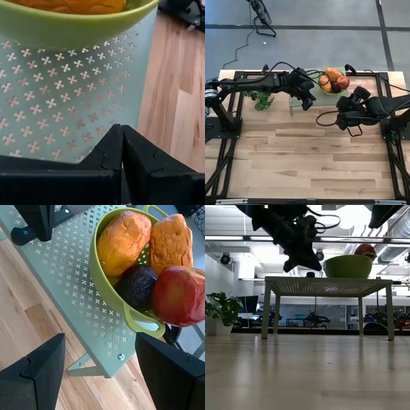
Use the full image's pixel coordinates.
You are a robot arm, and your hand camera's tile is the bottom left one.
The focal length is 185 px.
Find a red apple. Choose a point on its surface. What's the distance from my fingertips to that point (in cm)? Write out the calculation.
Where the fingertips would meet: pixel (104, 338), depth ≈ 10.9 cm
Red apple: pixel (185, 295), depth ≈ 16.6 cm
Forward = object depth - fingertip depth = 16.6 - 10.9 = 5.7 cm
Right of the fingertips ≈ 7.9 cm
Down from the fingertips ≈ -2.9 cm
Straight-line distance = √(forward² + right² + down²) = √(5.7² + 7.9² + (-2.9)²) = 10.2 cm
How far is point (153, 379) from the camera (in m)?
0.084
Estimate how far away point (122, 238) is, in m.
0.200
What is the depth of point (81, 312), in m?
0.241
